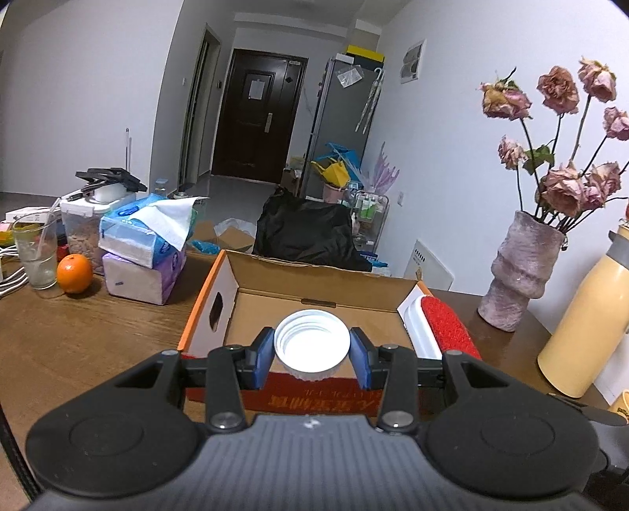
the spot at pixel (408,372) distance from viewpoint: 0.08 m.
the spot at pixel (344,23) distance from viewpoint: 3.10 m.
the spot at pixel (252,169) distance from viewpoint: 4.40 m.
the spot at pixel (545,133) distance from viewpoint: 0.66 m.
the spot at pixel (213,236) distance from viewpoint: 1.84 m.
the spot at pixel (135,91) distance from viewpoint: 1.88 m.
measured distance the spot at pixel (213,236) to the spot at pixel (252,169): 2.89 m.
camera-to-spot at pixel (457,284) distance: 1.11 m.
